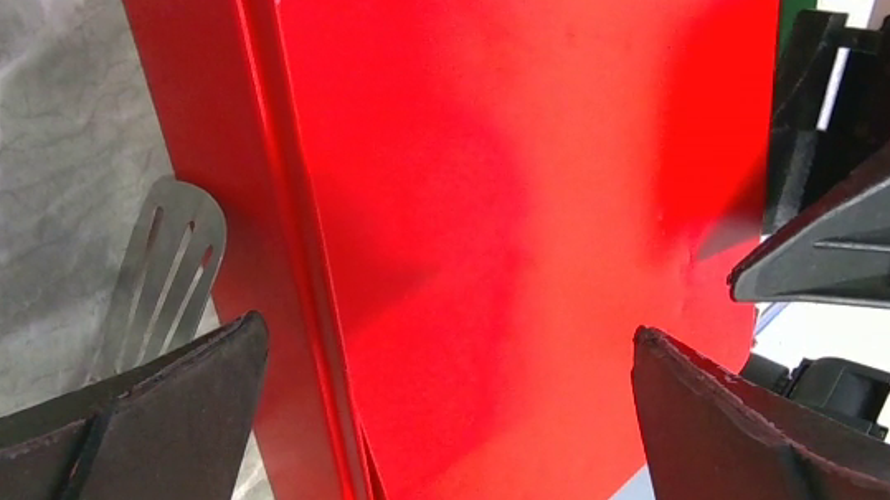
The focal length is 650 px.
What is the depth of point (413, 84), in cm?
14.2
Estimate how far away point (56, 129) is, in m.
0.150
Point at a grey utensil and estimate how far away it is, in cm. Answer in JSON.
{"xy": [175, 246], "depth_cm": 16.8}
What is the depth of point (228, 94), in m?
0.133
